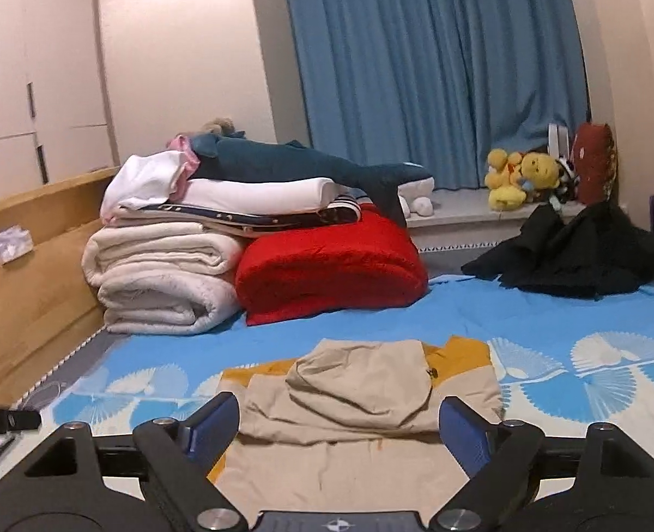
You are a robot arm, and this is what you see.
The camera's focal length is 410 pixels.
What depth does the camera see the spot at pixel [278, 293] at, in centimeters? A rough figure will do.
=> ~126 cm
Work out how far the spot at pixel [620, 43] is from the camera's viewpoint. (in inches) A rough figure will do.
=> ~48 in
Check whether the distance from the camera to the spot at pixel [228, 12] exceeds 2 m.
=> Nope
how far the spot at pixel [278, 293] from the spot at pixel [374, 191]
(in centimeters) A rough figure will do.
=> ~46 cm
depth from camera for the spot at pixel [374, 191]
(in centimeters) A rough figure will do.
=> ~136 cm
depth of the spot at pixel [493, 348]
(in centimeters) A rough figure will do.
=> ~92 cm
